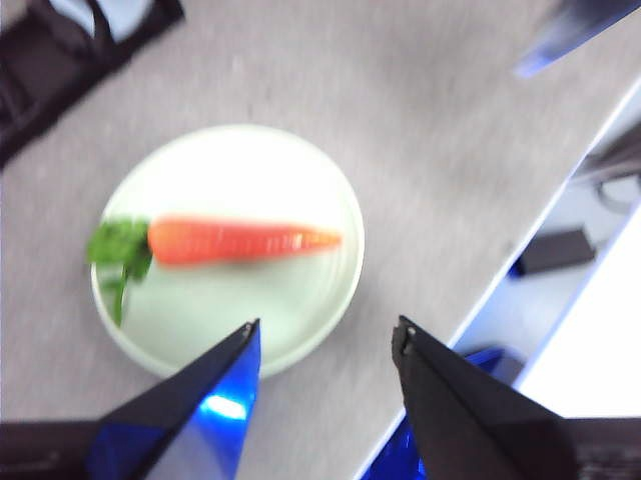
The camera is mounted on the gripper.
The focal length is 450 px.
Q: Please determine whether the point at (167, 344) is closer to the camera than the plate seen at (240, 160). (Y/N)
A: Y.
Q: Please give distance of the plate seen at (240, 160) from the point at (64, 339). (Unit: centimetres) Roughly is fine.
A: 20 centimetres.
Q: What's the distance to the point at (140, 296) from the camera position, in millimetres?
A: 350 millimetres.
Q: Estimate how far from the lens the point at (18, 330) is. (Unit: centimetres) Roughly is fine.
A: 35 centimetres.
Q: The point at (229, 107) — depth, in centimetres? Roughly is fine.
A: 42 centimetres.
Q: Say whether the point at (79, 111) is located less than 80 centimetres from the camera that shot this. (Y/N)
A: Y.
